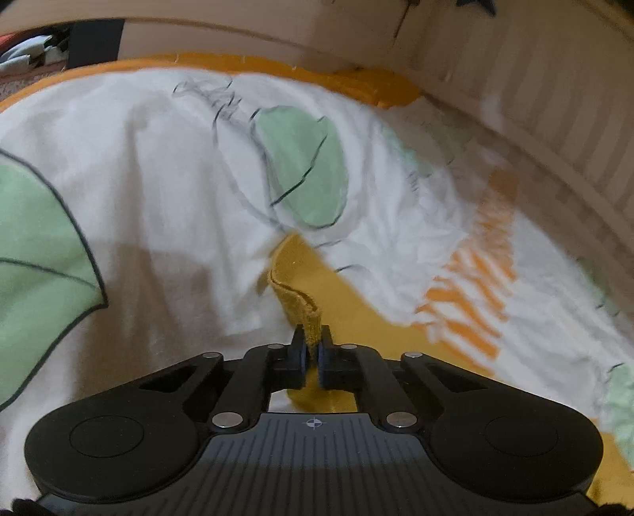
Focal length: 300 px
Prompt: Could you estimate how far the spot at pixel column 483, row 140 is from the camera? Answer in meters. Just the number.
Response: 0.826

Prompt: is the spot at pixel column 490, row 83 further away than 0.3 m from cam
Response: yes

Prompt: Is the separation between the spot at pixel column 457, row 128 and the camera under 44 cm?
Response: no

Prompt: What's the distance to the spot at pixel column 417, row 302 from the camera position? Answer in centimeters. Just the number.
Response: 23.5

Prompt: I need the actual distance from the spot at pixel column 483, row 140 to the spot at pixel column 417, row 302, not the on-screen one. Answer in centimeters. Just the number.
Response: 89.9

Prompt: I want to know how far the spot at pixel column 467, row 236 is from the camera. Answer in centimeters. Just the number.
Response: 35.1

